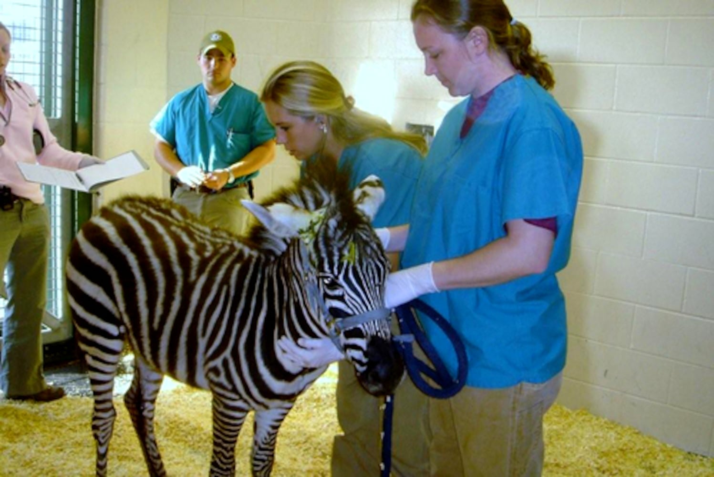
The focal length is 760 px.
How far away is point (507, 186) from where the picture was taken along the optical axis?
1.73 metres

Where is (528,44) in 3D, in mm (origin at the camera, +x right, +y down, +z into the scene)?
(427, -484, 1902)

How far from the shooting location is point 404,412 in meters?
2.57

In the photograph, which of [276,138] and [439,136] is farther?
[276,138]

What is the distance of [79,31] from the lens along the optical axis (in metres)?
4.46

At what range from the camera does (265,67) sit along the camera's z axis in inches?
196

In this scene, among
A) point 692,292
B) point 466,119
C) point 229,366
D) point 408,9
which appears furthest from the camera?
point 408,9

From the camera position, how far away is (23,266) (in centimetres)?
390

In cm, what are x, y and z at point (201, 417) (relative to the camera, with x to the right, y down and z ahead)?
(-79, 91, 388)

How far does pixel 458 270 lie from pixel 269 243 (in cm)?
85

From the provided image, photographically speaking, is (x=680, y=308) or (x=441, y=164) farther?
(x=680, y=308)

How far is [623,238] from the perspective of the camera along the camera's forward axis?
3.84 meters

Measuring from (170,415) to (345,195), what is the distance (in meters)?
2.21

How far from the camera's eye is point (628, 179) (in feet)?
12.4

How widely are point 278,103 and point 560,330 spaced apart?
1.24 meters

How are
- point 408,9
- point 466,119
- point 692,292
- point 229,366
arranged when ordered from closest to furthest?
point 466,119 < point 229,366 < point 692,292 < point 408,9

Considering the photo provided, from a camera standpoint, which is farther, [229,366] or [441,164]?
[229,366]

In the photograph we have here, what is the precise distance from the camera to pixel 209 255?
2.58 m

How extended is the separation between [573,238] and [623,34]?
1045 mm

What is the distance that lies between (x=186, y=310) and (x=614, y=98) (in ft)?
7.90

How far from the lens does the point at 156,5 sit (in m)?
4.76

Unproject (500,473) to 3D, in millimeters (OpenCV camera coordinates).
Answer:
(347, 569, 1842)

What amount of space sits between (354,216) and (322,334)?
0.37 metres
